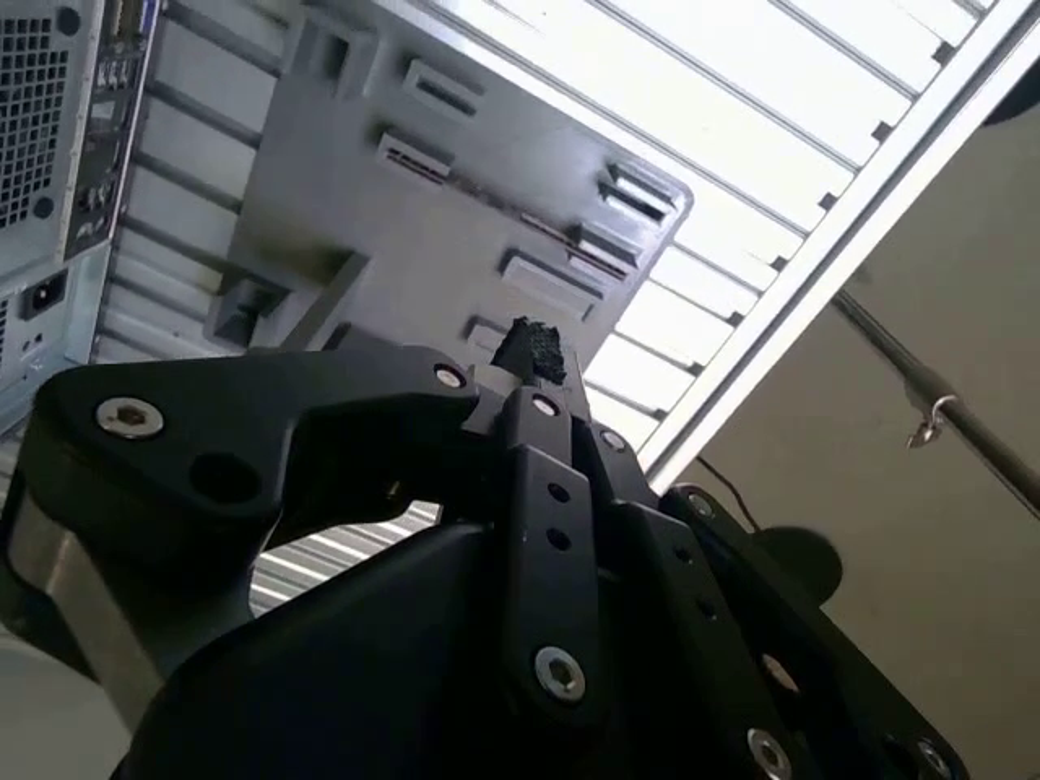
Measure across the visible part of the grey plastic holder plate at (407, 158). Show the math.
Actual size ≈ 21.3 cm
Edge pixels: (269, 116), (629, 296)
Apparent size = √((629 − 269)² + (296 − 116)²) = 402 px
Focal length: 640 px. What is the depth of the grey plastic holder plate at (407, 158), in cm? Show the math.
Distance = focal length × actual size / apparent size = 640 × 21.3 / 402 = 33.9 cm
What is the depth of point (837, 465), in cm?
145.5
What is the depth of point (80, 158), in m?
0.294
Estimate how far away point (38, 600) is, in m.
0.075
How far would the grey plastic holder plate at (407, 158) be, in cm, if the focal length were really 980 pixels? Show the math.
Distance = focal length × actual size / apparent size = 980 × 21.3 / 402 = 51.9 cm
